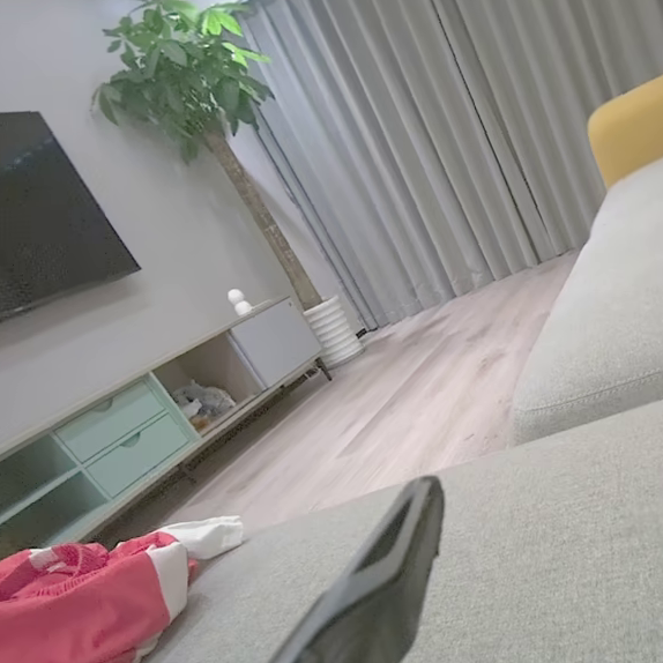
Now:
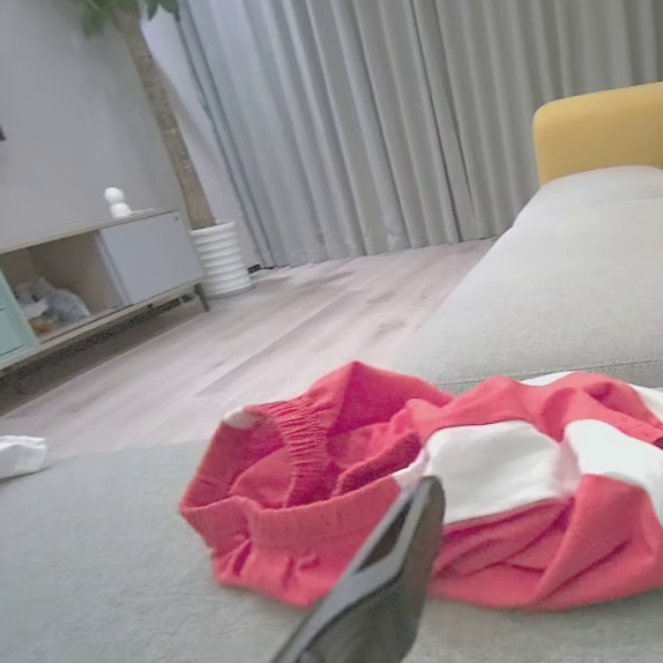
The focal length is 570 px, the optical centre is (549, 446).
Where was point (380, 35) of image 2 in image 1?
[430, 90]
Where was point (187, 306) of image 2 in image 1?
[313, 379]
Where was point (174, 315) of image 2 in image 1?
[304, 390]
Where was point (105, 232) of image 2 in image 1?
[235, 330]
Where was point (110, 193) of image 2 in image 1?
[232, 294]
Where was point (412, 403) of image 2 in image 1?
moved
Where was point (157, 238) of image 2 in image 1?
[277, 325]
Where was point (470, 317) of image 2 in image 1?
[575, 332]
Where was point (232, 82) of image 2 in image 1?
[311, 170]
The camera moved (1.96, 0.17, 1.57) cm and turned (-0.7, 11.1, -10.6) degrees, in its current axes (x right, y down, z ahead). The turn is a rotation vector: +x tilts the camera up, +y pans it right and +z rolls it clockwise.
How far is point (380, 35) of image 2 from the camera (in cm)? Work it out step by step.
Same point in image 1: (430, 90)
Lens distortion: too large to triangulate
Estimated depth: about 308.5 cm
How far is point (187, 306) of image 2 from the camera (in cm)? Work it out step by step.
Same point in image 1: (313, 379)
Lens distortion: small
Corrected for the turn = (313, 379) rotated by (0.7, -11.1, 10.6) degrees = (190, 307)
Parallax in x = 190 - 187 = 3 px, too small to triangulate
Estimated depth: about 297.5 cm
